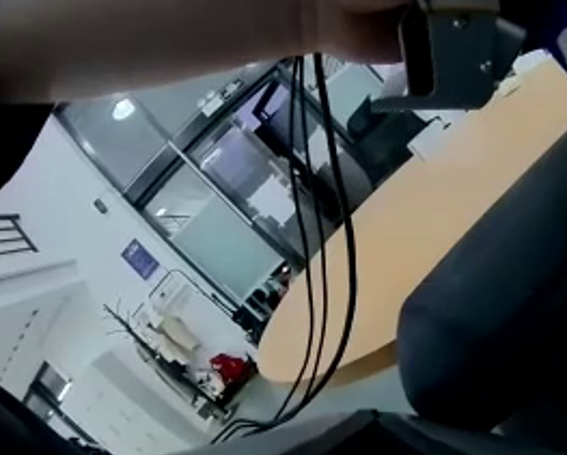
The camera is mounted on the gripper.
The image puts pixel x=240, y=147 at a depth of 4.25 metres.
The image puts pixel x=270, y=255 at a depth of 4.20 metres.
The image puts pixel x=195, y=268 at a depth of 4.18 metres.
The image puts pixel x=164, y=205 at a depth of 4.33 metres.
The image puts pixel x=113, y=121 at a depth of 4.44 metres.
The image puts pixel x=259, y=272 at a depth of 4.22 metres.
